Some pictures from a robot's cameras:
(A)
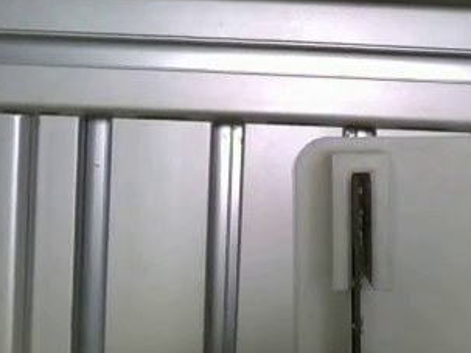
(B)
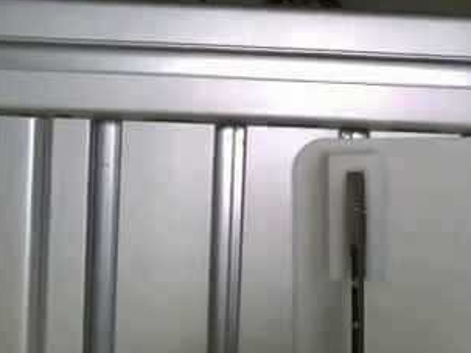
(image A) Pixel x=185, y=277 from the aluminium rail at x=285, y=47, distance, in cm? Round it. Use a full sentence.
Measured point to point, pixel x=185, y=277 and the aluminium rail at x=285, y=47 are 8 cm apart.
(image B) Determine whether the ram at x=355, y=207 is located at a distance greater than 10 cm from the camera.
yep
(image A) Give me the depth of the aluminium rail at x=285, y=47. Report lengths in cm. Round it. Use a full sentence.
The camera sees the aluminium rail at x=285, y=47 at a depth of 19 cm.
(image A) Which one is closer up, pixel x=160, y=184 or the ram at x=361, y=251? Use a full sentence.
Between the ram at x=361, y=251 and pixel x=160, y=184, the nearer to the camera turns out to be the ram at x=361, y=251.
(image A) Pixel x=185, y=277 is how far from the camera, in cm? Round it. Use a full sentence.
The depth of pixel x=185, y=277 is 19 cm.
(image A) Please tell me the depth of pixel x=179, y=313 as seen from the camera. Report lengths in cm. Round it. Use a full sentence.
Along the camera's viewing axis, pixel x=179, y=313 is 19 cm out.
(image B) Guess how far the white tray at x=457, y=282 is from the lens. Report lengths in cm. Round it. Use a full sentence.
The depth at the white tray at x=457, y=282 is 18 cm.
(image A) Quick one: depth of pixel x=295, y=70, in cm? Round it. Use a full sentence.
Pixel x=295, y=70 is at a depth of 19 cm.
